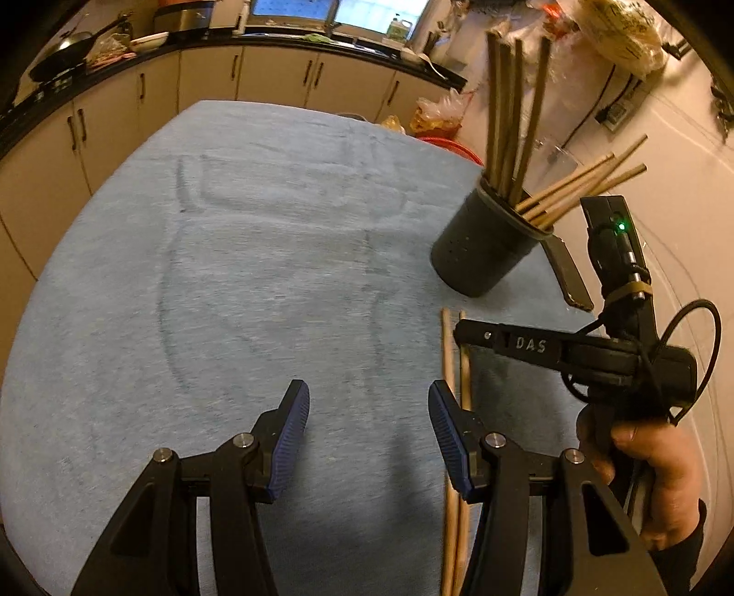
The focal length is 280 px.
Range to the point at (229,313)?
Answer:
6.7 in
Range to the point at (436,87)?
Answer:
38.9 in
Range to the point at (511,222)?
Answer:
7.2 in
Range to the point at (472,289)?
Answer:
9.8 in
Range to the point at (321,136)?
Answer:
13.2 in
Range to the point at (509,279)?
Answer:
11.8 in
